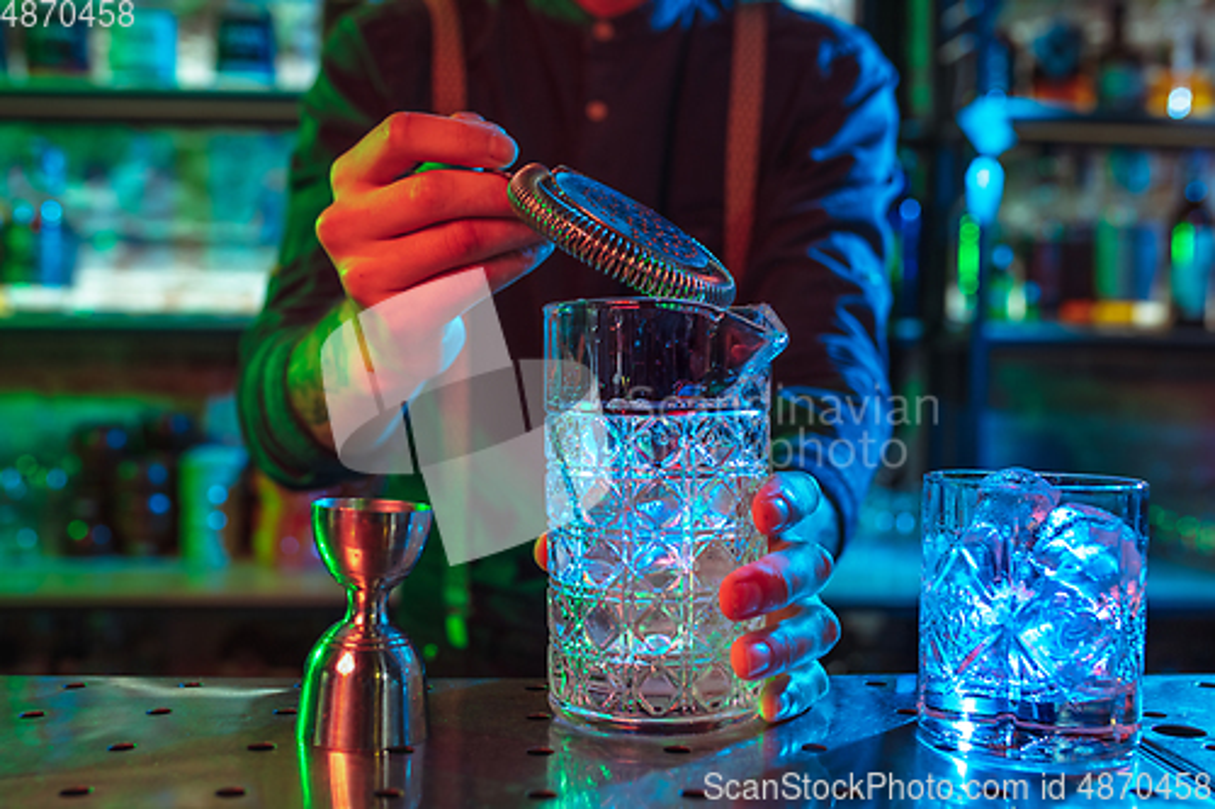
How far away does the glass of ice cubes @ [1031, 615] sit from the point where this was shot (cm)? Roughly 56.2 cm.
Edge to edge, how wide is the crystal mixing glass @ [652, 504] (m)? I'd say 0.072 m.
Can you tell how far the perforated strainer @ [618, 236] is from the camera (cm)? It's roughly 56.6 cm from the lens.
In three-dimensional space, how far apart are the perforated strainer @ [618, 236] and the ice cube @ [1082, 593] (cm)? approx 20.1 cm
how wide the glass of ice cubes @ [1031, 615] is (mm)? Around 76 mm across.
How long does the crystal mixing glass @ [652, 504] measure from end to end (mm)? Approximately 156 mm.
